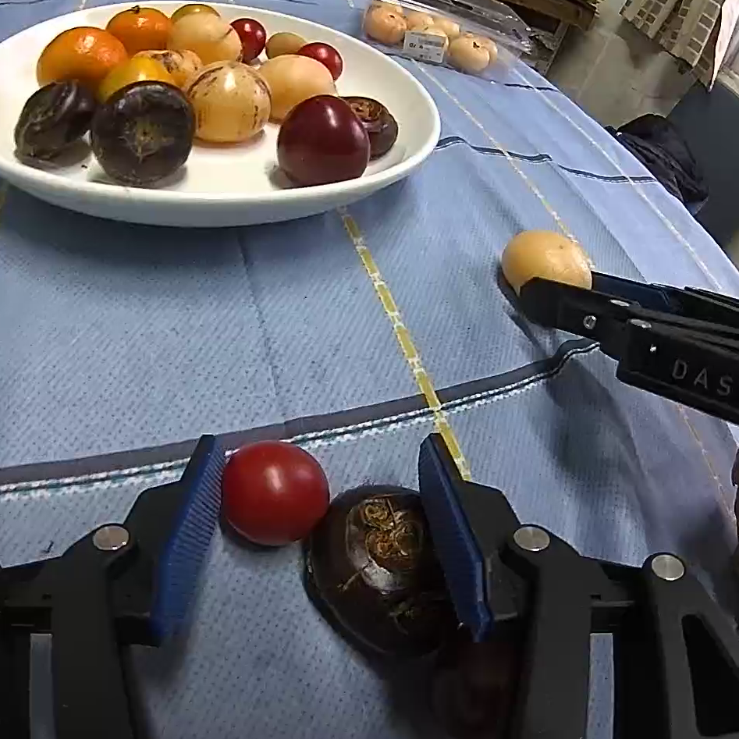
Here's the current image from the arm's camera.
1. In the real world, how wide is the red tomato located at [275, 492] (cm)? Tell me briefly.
About 2.6cm across.
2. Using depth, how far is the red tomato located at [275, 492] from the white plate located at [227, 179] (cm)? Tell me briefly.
Around 14.0cm.
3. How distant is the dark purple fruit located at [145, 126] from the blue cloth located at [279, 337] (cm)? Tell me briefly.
About 9.7cm.
